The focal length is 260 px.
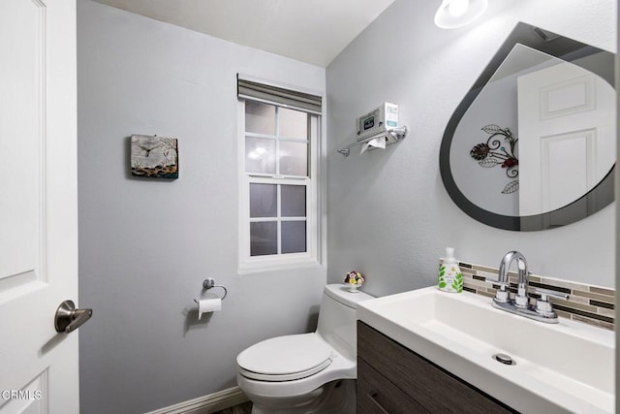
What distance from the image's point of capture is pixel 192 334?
1616 millimetres

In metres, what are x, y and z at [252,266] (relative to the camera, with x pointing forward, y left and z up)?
(1.84, 0.41, -0.43)

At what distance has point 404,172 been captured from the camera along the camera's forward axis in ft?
4.44

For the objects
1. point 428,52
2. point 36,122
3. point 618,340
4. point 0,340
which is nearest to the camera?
point 618,340

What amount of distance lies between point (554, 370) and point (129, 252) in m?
1.90

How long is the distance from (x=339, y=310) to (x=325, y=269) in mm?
541

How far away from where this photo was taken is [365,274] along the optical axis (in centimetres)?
161

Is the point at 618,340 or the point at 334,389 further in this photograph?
the point at 334,389

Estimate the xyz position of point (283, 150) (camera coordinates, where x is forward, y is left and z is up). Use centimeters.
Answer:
(201, 21, 44)

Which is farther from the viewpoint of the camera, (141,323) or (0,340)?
(141,323)

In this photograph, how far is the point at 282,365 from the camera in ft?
4.25

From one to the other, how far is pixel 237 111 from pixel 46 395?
166cm

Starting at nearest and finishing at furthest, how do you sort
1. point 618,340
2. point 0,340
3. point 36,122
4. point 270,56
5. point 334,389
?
point 618,340 < point 0,340 < point 36,122 < point 334,389 < point 270,56

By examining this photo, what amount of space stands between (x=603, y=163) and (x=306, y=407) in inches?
64.4

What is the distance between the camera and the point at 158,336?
154 centimetres

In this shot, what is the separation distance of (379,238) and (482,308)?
26.3 inches

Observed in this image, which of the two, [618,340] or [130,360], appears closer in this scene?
[618,340]

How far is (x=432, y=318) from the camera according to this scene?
3.44ft

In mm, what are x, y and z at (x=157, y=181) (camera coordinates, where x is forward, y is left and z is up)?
(1538, 919, 152)

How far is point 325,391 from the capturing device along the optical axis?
1429mm

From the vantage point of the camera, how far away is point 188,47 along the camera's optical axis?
5.34ft

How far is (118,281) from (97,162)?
26.7 inches

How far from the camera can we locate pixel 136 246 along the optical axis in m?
1.49
